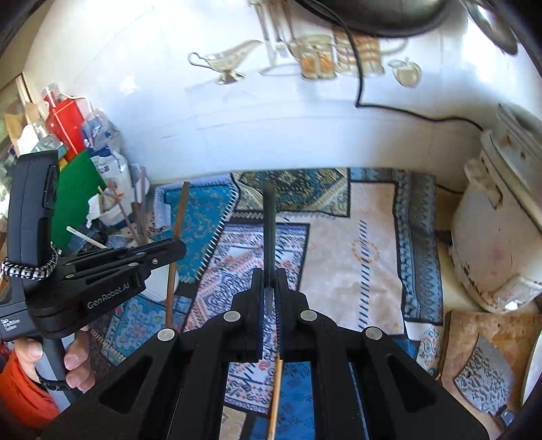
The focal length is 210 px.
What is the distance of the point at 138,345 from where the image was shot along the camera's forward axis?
28.8 centimetres

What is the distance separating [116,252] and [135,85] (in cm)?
39.9

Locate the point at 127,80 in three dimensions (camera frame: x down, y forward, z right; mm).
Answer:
(-320, 305, -307)

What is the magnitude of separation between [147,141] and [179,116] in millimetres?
143

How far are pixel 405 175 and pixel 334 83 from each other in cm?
21.1

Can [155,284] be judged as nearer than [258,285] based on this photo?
No

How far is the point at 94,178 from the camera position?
0.488m

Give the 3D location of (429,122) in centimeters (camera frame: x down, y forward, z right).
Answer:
(-16.8, 23.4, 27.2)

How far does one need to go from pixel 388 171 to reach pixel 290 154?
192 mm

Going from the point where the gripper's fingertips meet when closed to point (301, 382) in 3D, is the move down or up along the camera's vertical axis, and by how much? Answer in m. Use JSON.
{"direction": "down", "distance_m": 0.178}

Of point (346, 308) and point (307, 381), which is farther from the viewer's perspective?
point (346, 308)

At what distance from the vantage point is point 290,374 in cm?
22.9

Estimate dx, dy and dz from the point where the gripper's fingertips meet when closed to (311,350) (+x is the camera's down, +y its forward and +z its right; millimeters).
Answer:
(11, -63, 16)

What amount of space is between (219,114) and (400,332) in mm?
471

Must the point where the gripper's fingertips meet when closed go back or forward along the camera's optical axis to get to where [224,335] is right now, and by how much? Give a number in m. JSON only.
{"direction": "back", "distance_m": 0.060}

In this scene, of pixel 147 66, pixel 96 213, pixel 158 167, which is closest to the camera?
pixel 147 66

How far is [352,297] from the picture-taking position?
281 mm

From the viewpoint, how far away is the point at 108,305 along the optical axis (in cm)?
9.1

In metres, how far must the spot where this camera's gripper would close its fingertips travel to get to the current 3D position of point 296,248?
0.240

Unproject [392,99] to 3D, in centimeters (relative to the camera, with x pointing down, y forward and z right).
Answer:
(-19.3, 23.7, 19.8)

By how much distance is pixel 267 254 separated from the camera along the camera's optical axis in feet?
0.369

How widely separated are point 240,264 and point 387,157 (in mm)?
330

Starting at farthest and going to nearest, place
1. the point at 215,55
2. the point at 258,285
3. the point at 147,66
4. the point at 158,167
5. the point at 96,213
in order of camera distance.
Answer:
the point at 158,167 → the point at 96,213 → the point at 147,66 → the point at 215,55 → the point at 258,285

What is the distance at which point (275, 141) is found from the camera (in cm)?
37.1

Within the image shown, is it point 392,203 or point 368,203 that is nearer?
point 392,203

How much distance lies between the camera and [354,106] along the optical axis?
0.272 meters

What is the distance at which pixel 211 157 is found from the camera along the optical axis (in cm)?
44.4
